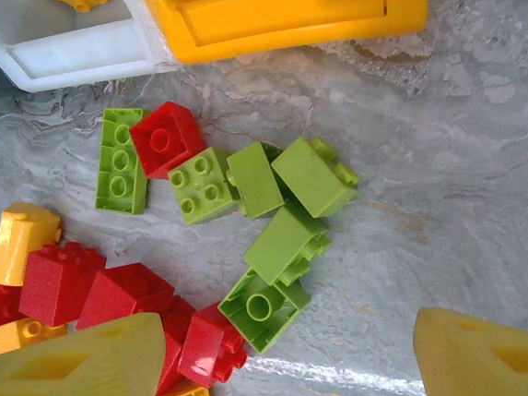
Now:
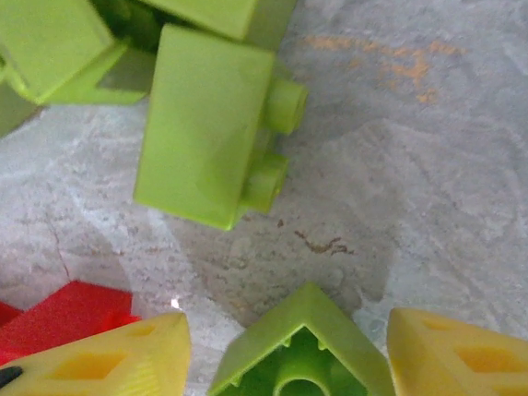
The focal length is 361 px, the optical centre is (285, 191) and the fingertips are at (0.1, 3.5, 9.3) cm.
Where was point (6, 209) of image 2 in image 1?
[203, 254]
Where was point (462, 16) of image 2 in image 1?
[443, 204]
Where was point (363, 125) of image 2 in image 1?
[388, 248]
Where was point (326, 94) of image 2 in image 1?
[371, 230]
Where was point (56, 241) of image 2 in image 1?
[222, 275]
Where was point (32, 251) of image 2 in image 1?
[209, 278]
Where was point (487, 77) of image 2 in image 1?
[455, 235]
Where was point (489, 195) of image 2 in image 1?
[453, 298]
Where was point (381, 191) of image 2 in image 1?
[393, 284]
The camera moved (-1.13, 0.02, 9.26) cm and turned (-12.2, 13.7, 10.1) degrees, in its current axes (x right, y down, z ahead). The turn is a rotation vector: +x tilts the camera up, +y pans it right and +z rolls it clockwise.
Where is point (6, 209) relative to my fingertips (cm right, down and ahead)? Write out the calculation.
Same point in image 1: (203, 254)
Lens distortion: small
With the camera's turn undone = (203, 254) rotated by (12.2, -13.7, -10.1) degrees = (115, 201)
Parallax in x = 115 - 6 = 109 px
Pixels from centre = 115 - 285 = -170 px
Depth = (focal length × move right - pixels from centre × move ahead) / parallax = (361 × (-1.13) - (-170) × 9.26) / 109 = (-407.93 - (-1574.2)) / 109 = 1166.27 / 109 = 10.7 cm
Right of the camera = (x - centre x) × depth / focal length = (6 - 285) × 10.7 / 361 = -8.3 cm
Down from the camera = (y - centre y) × depth / focal length = (209 - 191) × 10.7 / 361 = 0.5 cm
Offset = (right, down, depth) - fingertips = (-8.3, 0.5, 10.7) - (0.1, 3.5, 9.3) = (-8.4, -3.0, 1.4) cm
Between the fingers? no
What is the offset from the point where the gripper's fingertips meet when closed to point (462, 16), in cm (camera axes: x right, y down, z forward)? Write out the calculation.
Same point in image 1: (443, 204)
Lens distortion: small
With the camera's turn undone = (443, 204) rotated by (12.2, -13.7, -10.1) degrees = (344, 109)
Parallax in x = 344 - 462 = -118 px
Pixels from centre = 344 - 285 = 59 px
Depth = (focal length × move right - pixels from centre × move ahead) / parallax = (361 × (-1.13) - 59 × 9.26) / (-118) = (-407.93 - 546.34) / (-118) = -954.27 / (-118) = 8.1 cm
Right of the camera = (x - centre x) × depth / focal length = (462 - 285) × 8.1 / 361 = 4.0 cm
Down from the camera = (y - centre y) × depth / focal length = (16 - 191) × 8.1 / 361 = -3.9 cm
Offset = (right, down, depth) - fingertips = (4.0, -3.9, 8.1) - (0.1, 3.5, 9.3) = (3.9, -7.4, -1.2) cm
Between the fingers? no
